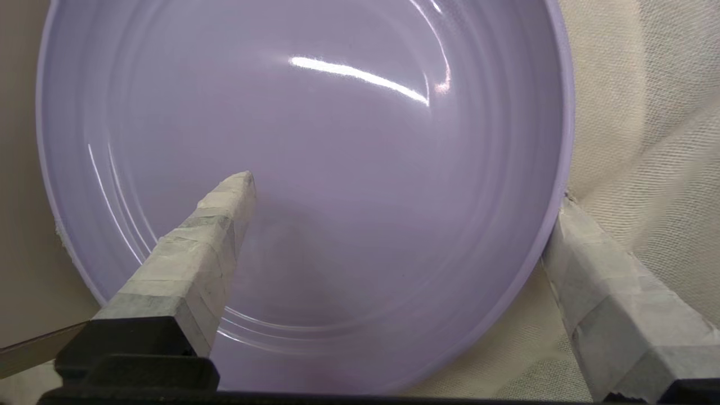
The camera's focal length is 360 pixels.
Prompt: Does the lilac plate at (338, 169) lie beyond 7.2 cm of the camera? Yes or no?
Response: yes

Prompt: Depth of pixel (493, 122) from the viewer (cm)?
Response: approx. 11.1 cm

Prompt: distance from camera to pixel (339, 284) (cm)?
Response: approx. 13.1 cm

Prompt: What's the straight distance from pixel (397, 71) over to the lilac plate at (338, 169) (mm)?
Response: approx. 39 mm

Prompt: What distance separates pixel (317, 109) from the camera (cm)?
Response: approx. 13.0 cm

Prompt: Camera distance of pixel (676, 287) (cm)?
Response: approx. 10.8 cm

